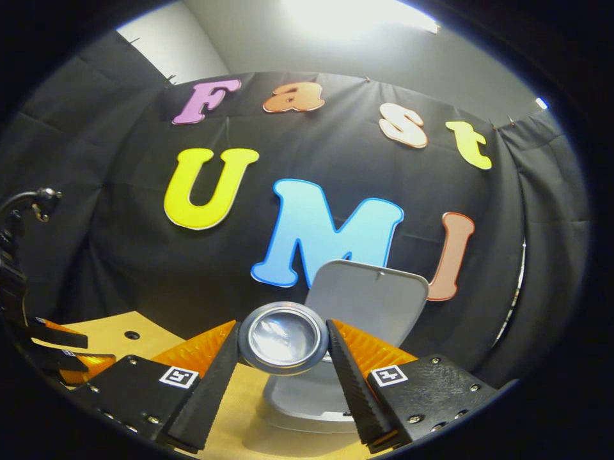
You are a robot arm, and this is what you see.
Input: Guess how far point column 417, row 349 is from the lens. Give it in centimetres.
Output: approximately 45.7 cm
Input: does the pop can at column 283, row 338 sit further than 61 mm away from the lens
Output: yes
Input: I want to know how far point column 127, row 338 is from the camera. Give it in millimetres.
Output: approximately 352 mm
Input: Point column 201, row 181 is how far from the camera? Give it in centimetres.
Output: approximately 53.2 cm
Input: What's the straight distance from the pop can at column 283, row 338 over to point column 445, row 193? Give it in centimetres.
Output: approximately 62.7 cm
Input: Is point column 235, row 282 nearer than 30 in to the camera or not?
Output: yes
